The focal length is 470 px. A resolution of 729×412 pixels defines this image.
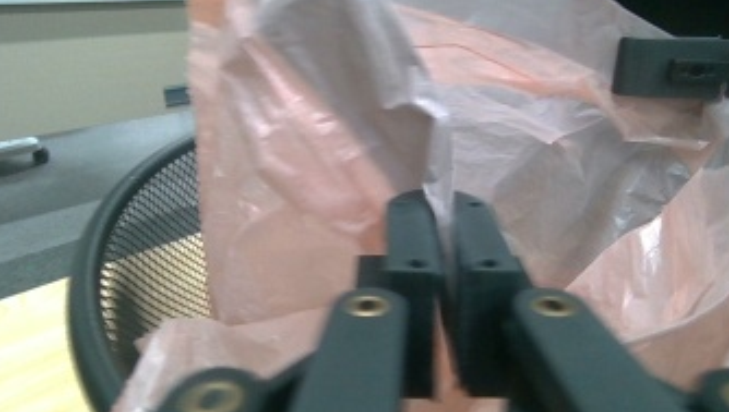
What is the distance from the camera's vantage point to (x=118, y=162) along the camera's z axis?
1905mm

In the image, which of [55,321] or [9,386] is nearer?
[9,386]

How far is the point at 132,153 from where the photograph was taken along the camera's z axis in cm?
196.9

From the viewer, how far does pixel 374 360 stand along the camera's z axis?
0.197 ft

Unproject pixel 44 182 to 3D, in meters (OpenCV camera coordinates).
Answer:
(-1.154, -0.087, 1.746)

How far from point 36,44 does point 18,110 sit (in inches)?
7.49

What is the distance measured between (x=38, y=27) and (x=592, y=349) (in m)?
1.534

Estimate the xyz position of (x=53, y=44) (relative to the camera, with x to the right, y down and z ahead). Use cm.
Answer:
(-82.1, -42.8, 127.3)

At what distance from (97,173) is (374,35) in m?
1.971

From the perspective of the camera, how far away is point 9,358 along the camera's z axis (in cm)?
42.4

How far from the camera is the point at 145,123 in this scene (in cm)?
220.9

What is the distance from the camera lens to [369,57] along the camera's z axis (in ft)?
0.438

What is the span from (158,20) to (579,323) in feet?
5.136

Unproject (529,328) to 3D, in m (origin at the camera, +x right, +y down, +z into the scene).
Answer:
(0.023, 0.017, 0.066)

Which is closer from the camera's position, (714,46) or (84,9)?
(714,46)

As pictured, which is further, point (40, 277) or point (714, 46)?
point (40, 277)

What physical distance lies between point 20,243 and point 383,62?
5.565 feet

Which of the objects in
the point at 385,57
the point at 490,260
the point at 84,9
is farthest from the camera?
the point at 84,9

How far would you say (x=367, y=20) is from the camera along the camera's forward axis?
0.432 feet

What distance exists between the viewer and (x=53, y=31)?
4.127 feet

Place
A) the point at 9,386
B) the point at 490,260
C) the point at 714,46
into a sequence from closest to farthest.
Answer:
the point at 490,260, the point at 714,46, the point at 9,386

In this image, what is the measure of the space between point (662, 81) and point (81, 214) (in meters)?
1.761

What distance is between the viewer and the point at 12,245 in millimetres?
1446
